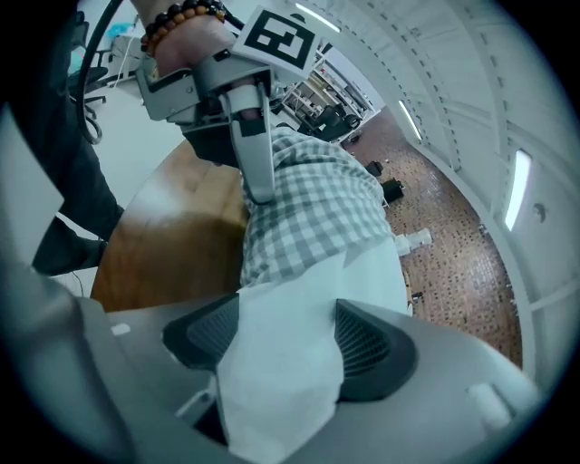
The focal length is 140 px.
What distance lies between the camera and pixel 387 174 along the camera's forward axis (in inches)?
141.97

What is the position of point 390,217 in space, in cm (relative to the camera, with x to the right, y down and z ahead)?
(258.2, -26.9, 301.4)

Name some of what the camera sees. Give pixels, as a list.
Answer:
- white pillow (291, 363)
- checked pillowcase (314, 213)

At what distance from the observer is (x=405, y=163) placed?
3198mm

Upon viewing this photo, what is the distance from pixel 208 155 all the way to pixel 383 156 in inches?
226.49

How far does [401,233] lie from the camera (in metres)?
2.629

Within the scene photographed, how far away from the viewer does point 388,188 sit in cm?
301.7

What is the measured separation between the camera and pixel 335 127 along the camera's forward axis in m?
1.254

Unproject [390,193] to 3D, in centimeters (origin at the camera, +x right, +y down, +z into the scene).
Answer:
(263.4, -88.5, 302.7)

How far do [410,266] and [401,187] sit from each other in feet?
7.099

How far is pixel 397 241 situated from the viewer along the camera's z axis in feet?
7.330

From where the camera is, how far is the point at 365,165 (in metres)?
4.534

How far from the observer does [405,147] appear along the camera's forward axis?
336.6cm
